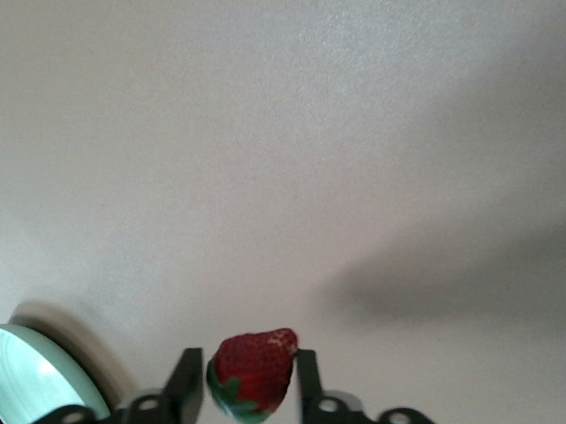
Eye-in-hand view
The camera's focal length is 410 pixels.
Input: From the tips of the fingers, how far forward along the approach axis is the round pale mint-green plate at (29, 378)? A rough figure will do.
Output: ~8 in
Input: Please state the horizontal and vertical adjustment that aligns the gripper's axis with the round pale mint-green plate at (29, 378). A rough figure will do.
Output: 9 in to the left, 4 in down
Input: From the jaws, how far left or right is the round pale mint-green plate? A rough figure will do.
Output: 9 in to the left
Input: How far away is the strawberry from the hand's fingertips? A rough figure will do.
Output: ~1 in
